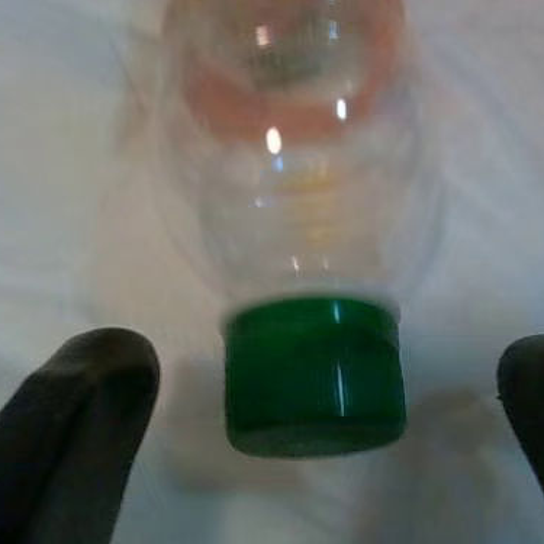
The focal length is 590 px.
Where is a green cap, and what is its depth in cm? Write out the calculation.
Position in the image: (316, 376)
Edges: (225, 381), (402, 371)
Apparent span = √((402 - 225)² + (381 - 371)²) = 177 px
Actual span ≈ 3.1 cm
Depth = focal length · actual span / apparent span = 590 · 3.1 / 177 = 10.3 cm
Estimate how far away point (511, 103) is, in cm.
15.0
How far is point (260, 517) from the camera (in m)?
0.121
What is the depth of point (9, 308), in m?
0.149
